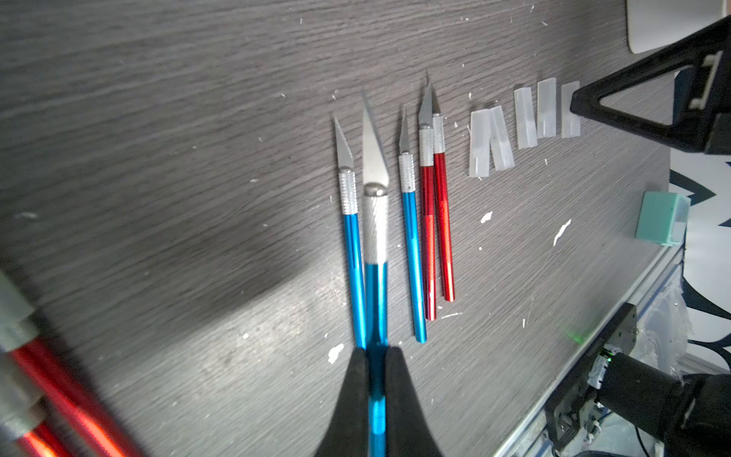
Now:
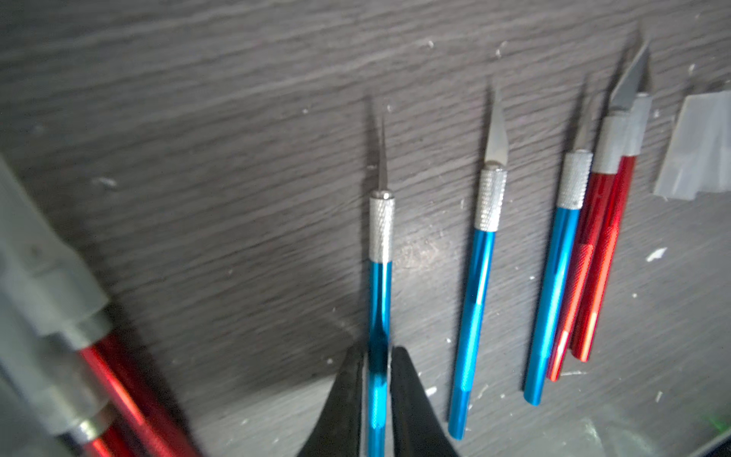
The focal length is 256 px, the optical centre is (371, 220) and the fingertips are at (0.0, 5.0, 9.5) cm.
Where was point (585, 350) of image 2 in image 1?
[451, 293]
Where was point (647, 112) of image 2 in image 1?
[442, 125]
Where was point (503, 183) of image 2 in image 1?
[354, 180]
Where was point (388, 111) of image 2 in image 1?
[259, 141]
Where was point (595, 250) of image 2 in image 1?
[437, 219]
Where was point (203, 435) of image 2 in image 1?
[136, 422]
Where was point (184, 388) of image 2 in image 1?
[113, 381]
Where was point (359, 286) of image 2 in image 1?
[260, 271]
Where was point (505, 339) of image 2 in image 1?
[390, 295]
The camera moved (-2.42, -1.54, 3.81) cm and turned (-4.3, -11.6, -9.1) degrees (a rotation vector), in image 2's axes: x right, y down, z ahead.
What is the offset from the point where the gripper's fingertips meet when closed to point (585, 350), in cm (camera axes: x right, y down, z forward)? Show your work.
Same point in image 1: (451, 293)
Lens distortion: small
Corrected for the turn = (451, 293) rotated by (4.3, 11.6, 9.1) degrees = (498, 294)
Disparity in x = 498 - 585 = -87 px
Pixels from centre = 498 - 371 = 127 px
Depth = (focal length · move right - pixels from centre · move ahead) / disparity = (256 · (-2.42) - 127 · 3.81) / (-87) = (-619.52 - 483.87) / (-87) = -1103.39 / (-87) = 12.7 cm
Right of the camera ≈ 10.7 cm
Down from the camera ≈ 6.1 cm
From the fingertips = (right, down, depth) - fingertips = (10.7, 6.1, 12.7) - (0.0, 5.0, 9.5) = (10.7, 1.1, 3.2) cm
Between the fingers? no
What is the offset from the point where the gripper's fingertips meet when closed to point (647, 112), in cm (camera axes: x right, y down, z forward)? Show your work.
Same point in image 1: (442, 125)
Lens distortion: small
Corrected for the turn = (442, 125) rotated by (4.3, 11.6, 9.1) degrees = (523, 111)
Disparity in x = 523 - 647 = -124 px
Pixels from centre = 523 - 371 = 152 px
Depth = (focal length · move right - pixels from centre · move ahead) / disparity = (256 · (-2.42) - 152 · 3.81) / (-124) = (-619.52 - 579.12) / (-124) = -1198.64 / (-124) = 9.7 cm
Right of the camera ≈ 10.5 cm
Down from the camera ≈ -3.8 cm
From the fingertips = (right, down, depth) - fingertips = (10.5, -3.8, 9.7) - (0.0, 5.0, 9.5) = (10.5, -8.8, 0.2) cm
Between the fingers? no
